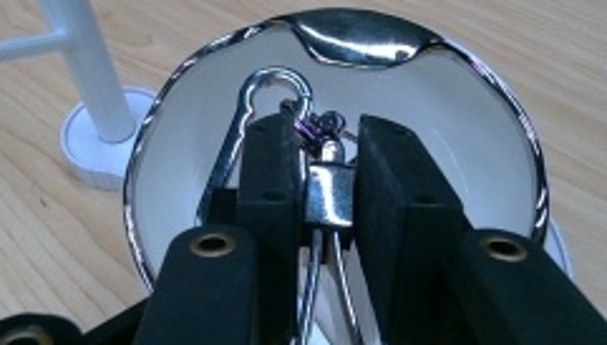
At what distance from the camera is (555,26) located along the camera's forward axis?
34.0 cm

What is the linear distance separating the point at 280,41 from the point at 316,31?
0.02 meters

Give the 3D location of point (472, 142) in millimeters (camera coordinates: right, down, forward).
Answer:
(57, -11, 189)

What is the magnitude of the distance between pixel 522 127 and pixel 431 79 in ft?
0.11

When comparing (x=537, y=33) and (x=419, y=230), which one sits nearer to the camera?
(x=419, y=230)

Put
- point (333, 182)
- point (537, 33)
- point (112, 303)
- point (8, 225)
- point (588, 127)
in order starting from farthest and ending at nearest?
1. point (537, 33)
2. point (588, 127)
3. point (8, 225)
4. point (112, 303)
5. point (333, 182)

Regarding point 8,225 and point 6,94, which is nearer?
point 8,225

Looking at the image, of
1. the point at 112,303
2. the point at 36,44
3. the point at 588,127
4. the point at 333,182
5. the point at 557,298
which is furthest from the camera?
the point at 588,127

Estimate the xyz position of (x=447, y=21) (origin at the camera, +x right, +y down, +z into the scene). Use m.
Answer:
(0.090, -0.096, 0.345)

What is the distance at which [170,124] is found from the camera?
0.19 meters

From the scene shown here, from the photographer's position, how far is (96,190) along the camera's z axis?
0.28 m

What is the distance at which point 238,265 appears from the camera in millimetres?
71

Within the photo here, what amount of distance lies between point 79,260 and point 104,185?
0.04 meters

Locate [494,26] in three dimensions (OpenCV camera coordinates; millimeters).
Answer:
(119, -91, 341)

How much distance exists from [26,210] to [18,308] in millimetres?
52

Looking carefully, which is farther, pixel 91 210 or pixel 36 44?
pixel 91 210

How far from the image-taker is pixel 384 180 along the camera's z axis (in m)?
0.09

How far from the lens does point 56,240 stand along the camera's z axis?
0.26 metres

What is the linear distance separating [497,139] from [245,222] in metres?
0.12

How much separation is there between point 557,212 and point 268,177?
0.22 meters

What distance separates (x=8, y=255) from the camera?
0.845ft

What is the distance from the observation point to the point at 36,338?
0.06 metres

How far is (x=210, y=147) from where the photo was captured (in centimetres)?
21.9
